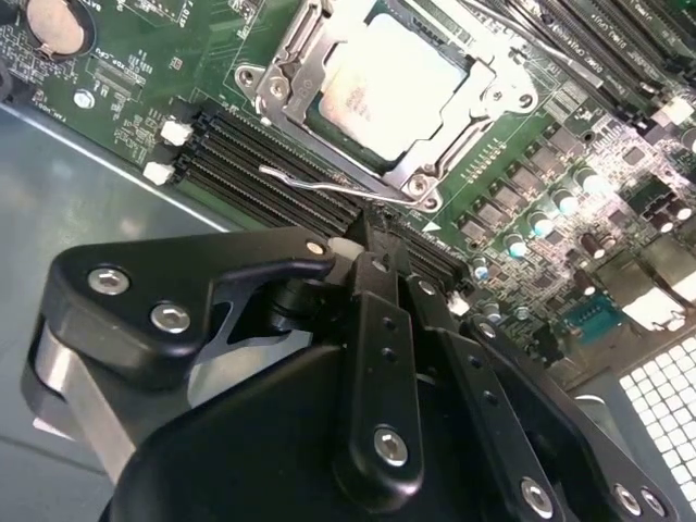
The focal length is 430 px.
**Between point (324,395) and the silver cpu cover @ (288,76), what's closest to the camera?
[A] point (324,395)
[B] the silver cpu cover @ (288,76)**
[A] point (324,395)

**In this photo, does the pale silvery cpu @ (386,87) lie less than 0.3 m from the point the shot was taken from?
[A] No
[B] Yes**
[B] Yes

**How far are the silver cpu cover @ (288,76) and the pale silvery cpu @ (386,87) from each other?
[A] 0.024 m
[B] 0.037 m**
[B] 0.037 m

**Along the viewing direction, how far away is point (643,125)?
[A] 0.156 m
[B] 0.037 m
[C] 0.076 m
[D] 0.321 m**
[A] 0.156 m

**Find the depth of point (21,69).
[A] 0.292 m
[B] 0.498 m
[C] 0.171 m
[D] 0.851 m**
[C] 0.171 m

